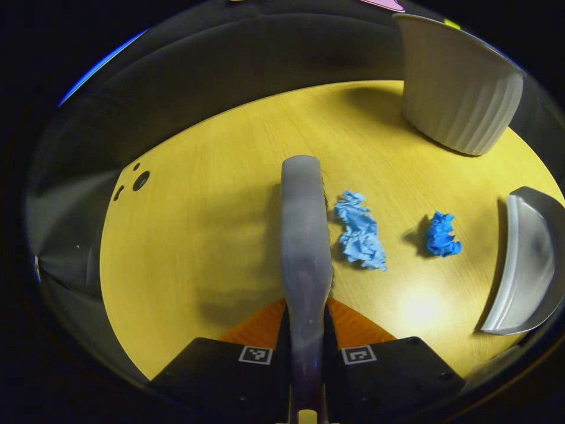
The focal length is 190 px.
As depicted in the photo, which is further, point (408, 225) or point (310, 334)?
point (408, 225)

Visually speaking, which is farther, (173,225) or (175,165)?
(175,165)

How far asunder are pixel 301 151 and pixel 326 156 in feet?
0.12

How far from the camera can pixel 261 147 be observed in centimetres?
25.5

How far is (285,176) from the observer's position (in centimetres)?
16.5

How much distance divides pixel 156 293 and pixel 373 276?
0.867 feet

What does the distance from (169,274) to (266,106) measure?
1.151 ft

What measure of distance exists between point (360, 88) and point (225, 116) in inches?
11.33

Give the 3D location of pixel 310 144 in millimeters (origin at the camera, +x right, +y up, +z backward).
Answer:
(36, 104, -239)

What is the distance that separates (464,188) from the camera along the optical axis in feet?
0.53

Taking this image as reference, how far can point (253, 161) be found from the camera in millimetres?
245

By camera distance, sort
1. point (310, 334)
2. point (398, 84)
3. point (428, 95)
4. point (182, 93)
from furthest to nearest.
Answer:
point (398, 84) > point (182, 93) > point (428, 95) > point (310, 334)

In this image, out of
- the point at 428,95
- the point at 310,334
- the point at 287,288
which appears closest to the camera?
the point at 310,334

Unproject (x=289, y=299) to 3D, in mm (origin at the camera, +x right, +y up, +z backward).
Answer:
(3, -69, -119)

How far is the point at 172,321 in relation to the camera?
16.7 centimetres

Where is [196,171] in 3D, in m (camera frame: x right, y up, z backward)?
(-0.134, 0.070, -0.263)

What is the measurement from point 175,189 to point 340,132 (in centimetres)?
26.3

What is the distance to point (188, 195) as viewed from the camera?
0.24 m

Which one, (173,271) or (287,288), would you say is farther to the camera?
(173,271)

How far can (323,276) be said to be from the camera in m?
0.12

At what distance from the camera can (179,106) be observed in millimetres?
258

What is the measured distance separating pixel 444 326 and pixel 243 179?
0.31 m

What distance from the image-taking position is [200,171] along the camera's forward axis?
0.26 metres
